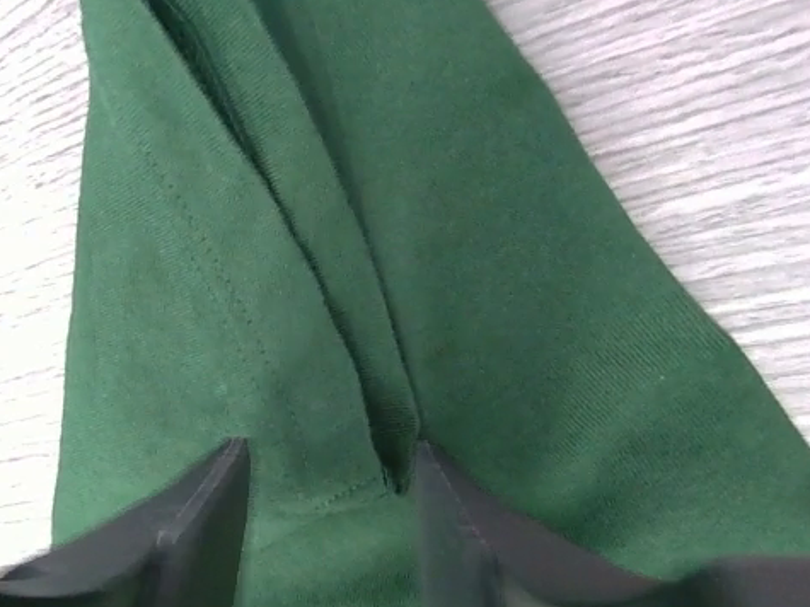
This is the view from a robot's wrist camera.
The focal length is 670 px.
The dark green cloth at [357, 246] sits 46 millimetres from the gripper's fingertips.
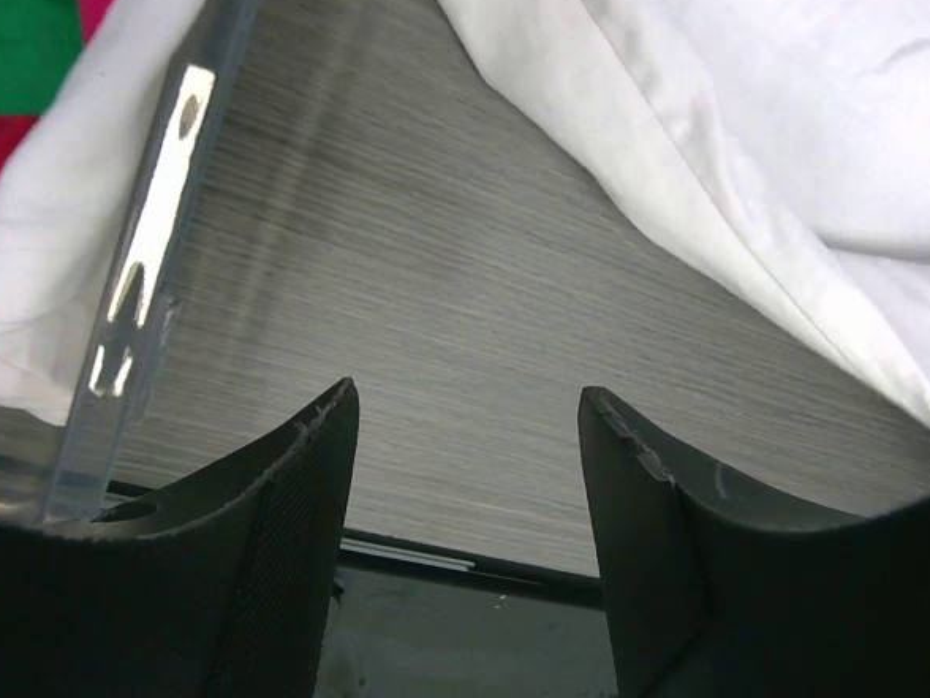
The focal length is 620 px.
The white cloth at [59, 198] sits 105 millimetres from the gripper's fingertips.
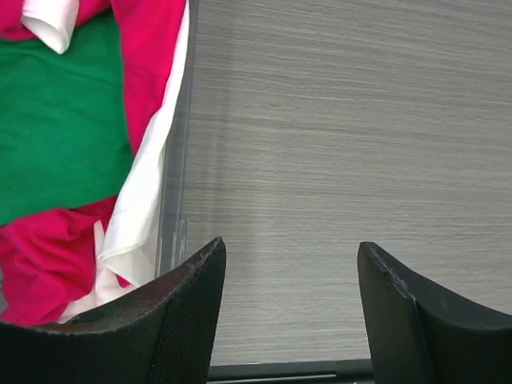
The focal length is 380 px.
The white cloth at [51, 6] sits 248 millimetres from the gripper's fingertips.
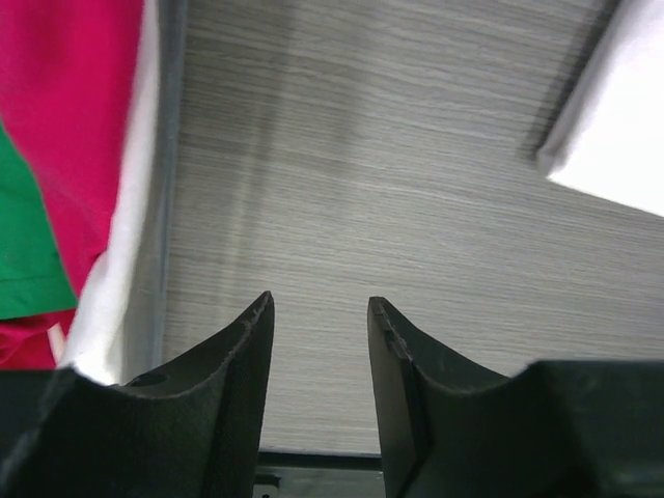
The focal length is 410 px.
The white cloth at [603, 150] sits 167 millimetres from the gripper's fingertips.
